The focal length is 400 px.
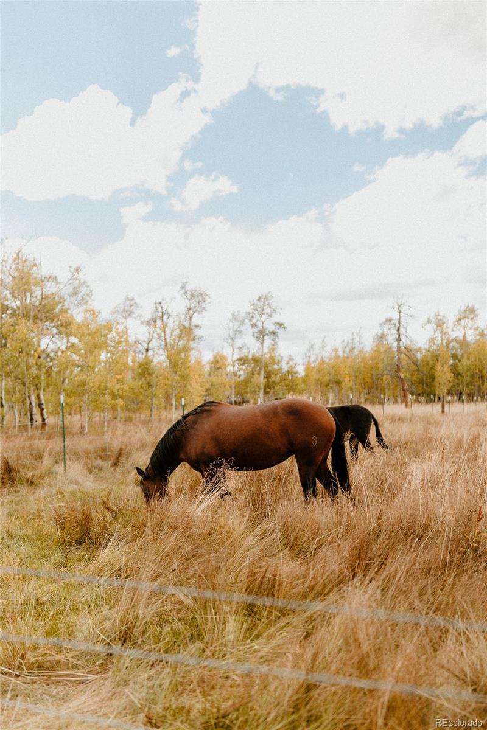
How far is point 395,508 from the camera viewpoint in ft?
10.9

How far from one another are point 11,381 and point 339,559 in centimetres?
1757

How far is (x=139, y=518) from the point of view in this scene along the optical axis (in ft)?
12.3

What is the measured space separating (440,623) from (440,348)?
38910 mm

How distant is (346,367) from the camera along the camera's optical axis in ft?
147

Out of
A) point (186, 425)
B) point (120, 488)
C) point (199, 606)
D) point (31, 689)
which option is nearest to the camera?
point (31, 689)

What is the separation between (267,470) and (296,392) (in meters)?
31.7

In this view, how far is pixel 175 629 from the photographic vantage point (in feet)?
7.36

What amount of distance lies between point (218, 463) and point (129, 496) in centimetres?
123

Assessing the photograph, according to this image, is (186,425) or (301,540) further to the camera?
(186,425)

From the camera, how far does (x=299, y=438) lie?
14.6 feet

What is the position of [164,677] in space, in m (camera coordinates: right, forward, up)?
(-0.37, 1.86, -1.47)

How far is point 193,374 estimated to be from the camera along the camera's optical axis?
21.8 metres

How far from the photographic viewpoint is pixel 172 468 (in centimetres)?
509

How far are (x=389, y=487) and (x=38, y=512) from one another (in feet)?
13.8

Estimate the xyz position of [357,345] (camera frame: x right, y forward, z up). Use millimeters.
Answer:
(16497, 57438, 2875)

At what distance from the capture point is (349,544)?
279 centimetres

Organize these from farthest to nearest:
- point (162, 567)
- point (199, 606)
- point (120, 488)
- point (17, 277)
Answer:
point (17, 277) → point (120, 488) → point (162, 567) → point (199, 606)

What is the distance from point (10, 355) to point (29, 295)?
18.8 feet

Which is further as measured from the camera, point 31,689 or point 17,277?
point 17,277

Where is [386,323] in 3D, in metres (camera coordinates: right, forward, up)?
(11.20, 31.02, 3.22)

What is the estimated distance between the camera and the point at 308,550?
3.04 metres
